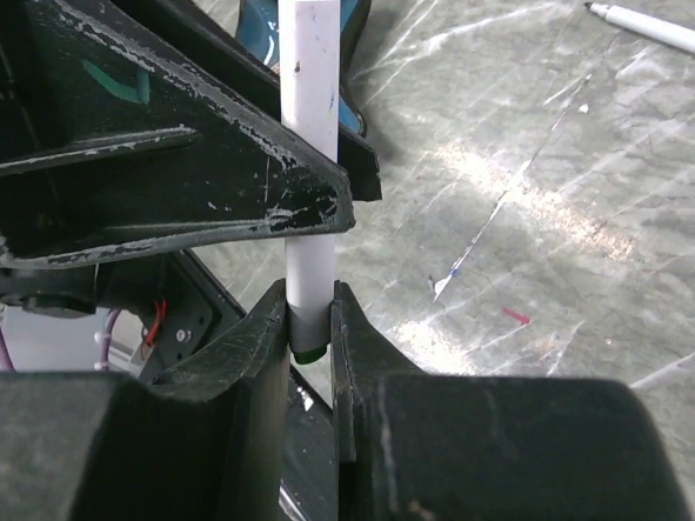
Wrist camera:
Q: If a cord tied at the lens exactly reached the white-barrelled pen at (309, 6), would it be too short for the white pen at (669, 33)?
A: yes
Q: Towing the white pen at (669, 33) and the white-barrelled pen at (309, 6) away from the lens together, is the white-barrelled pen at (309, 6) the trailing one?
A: yes
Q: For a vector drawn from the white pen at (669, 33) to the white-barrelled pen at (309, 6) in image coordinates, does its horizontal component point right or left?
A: left
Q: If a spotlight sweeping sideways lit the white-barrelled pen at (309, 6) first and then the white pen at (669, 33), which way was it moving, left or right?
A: right
